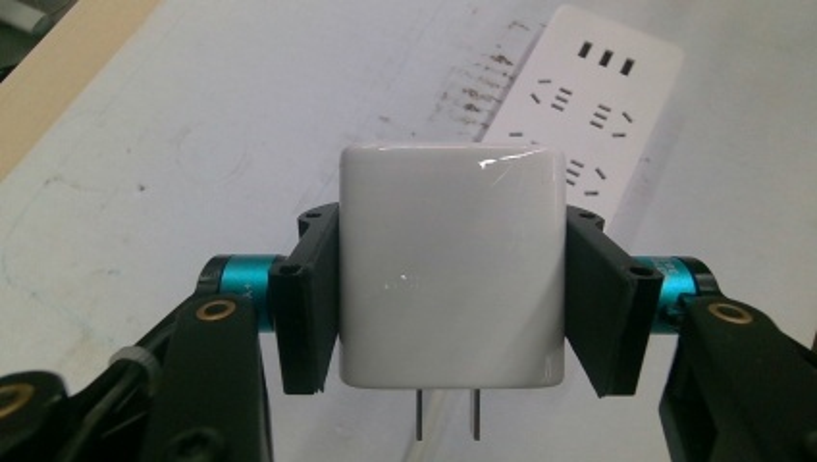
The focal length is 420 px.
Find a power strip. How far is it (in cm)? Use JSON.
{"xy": [586, 99], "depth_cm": 25.5}
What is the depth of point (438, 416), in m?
0.233
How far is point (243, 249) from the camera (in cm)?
26.9
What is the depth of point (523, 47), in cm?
30.1
